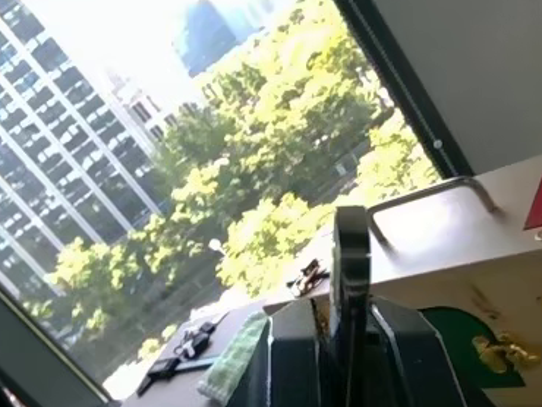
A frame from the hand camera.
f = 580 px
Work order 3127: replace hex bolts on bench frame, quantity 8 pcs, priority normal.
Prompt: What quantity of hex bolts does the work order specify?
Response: 8 pcs

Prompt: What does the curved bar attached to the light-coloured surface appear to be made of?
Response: It appears to be made of metal.

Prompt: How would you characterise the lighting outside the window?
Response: Very bright and partly overexposed

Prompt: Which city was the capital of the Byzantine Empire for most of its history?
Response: Constantinople

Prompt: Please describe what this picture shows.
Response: A tilted view past a dark gripper shows a light-coloured surface with a curved metal bar and several small objects, beside a window overlooking green trees and tall buildings.

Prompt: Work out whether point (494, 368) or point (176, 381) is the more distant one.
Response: Point (176, 381).

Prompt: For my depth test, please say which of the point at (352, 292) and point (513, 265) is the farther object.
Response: Point (513, 265).

